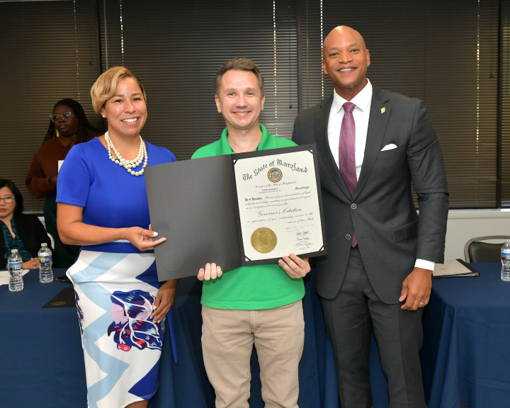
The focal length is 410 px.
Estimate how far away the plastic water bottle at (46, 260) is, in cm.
231.2
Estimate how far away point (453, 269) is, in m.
2.271
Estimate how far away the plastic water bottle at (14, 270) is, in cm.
214.6
